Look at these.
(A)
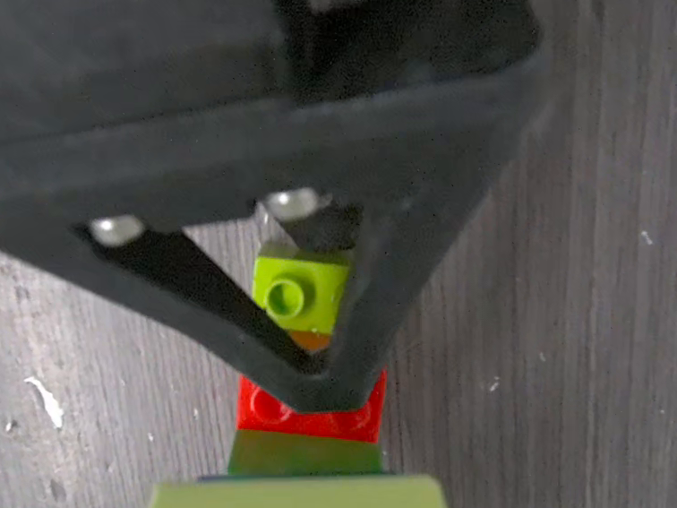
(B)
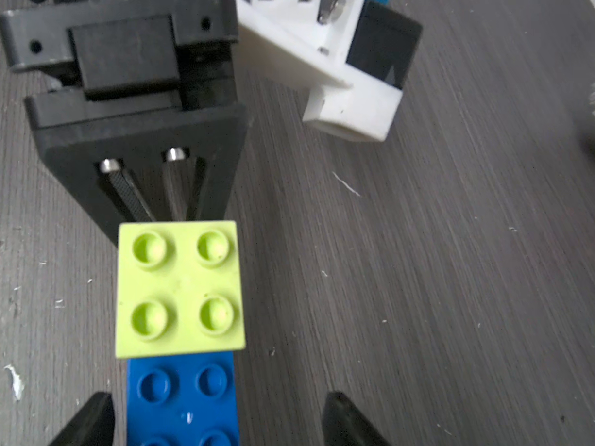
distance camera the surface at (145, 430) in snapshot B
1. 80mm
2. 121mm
1
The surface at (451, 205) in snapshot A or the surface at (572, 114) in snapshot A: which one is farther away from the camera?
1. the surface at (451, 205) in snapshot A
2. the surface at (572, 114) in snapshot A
2
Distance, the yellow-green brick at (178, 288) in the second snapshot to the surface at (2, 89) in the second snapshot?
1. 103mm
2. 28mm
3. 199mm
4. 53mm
3
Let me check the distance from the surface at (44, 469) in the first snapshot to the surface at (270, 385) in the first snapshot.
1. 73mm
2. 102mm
2
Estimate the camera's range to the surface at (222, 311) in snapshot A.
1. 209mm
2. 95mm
2
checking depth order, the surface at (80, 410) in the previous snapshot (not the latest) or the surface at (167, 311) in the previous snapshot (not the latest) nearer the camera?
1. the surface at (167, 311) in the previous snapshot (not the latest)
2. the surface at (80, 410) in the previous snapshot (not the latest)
1
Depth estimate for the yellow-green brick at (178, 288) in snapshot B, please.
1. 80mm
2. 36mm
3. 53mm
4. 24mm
1
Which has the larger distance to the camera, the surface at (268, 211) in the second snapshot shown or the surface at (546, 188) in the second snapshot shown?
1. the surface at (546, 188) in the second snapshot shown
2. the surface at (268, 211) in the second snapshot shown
1
